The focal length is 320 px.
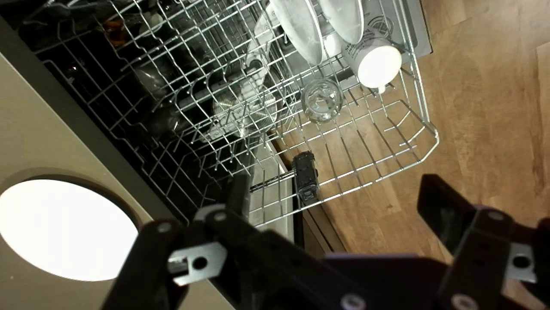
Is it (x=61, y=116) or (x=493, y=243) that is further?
(x=61, y=116)

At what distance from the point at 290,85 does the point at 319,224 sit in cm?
96.8

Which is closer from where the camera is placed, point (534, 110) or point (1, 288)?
point (1, 288)

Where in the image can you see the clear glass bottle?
[322, 100]

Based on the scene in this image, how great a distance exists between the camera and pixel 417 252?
177.8cm

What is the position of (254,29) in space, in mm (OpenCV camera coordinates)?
(-46, -260, 648)

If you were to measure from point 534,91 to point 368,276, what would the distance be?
1.595 meters

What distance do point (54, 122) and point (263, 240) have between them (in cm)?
39.8

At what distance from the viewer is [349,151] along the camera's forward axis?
1456mm

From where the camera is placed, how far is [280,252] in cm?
8.9

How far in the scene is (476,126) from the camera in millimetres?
1370

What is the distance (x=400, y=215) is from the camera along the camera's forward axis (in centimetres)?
164.7

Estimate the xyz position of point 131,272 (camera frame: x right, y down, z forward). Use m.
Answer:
(-0.040, 0.032, 0.088)

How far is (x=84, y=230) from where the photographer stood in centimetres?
45.2

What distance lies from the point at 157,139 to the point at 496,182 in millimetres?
1560

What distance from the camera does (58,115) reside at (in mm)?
381

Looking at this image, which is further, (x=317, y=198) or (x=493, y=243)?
(x=317, y=198)

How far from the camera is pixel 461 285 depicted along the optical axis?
0.244 feet

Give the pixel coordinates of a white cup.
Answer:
[378, 64]
